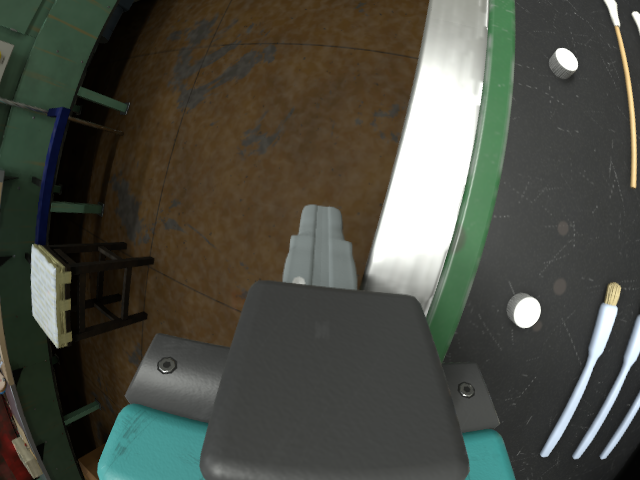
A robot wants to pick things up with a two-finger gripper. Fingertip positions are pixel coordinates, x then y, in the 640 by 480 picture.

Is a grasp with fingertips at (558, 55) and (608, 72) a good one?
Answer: No

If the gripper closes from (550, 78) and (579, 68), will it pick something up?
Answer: Yes

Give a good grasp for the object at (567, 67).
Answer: [[541, 48], [579, 85]]

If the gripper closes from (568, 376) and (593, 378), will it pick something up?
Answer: Yes

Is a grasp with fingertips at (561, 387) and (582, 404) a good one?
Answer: Yes

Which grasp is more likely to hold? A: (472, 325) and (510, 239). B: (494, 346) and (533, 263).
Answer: B

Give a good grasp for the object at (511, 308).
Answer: [[504, 333], [536, 281]]

